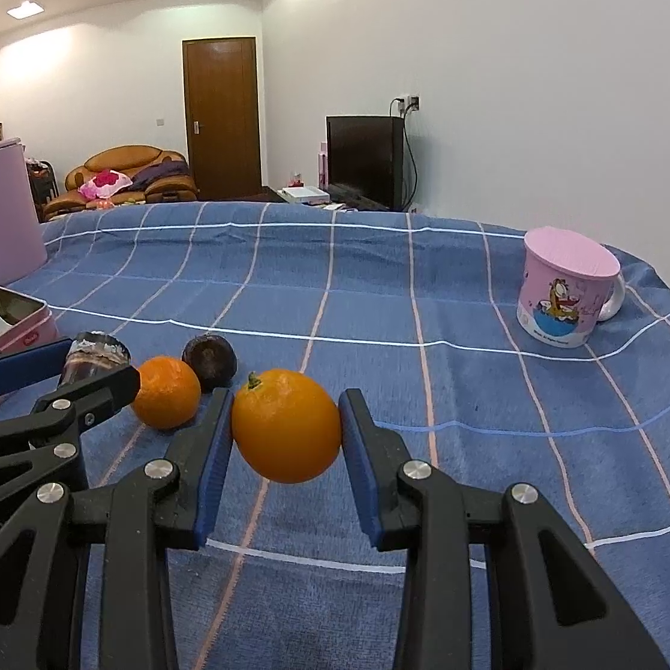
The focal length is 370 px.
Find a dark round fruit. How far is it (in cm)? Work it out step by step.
Location: (209, 361)
Edges: (196, 337), (228, 387)
Size in the image = √((228 - 196)² + (387 - 337)²) = 59 px
True size ≈ 4.0 cm
Distance = focal length · true size / size in the image = 370 · 4.0 / 59 = 25.1 cm
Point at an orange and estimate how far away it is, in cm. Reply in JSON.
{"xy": [286, 424], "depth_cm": 10.4}
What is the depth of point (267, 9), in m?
3.245
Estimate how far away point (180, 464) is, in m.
0.080
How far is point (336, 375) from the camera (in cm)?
25.8
